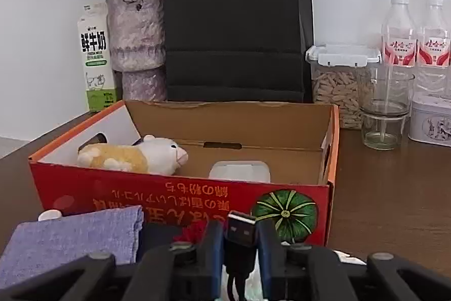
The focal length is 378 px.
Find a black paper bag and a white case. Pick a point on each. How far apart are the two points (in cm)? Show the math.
Black paper bag: pixel (239, 17), depth ~ 59.7 cm
White case: pixel (239, 170), depth ~ 38.5 cm
Offset across the image ~ 23.3 cm
Depth offset = 59.7 - 38.5 = 21.2 cm
Total distance = sqrt(offset across the image**2 + depth offset**2) = sqrt(23.3**2 + 21.2**2) = 31.5 cm
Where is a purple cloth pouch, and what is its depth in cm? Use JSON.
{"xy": [71, 243], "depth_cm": 28.9}
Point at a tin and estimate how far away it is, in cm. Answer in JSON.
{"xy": [441, 124], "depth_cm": 51.5}
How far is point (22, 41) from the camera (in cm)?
93.4
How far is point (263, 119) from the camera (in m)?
0.531
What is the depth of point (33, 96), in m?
0.993
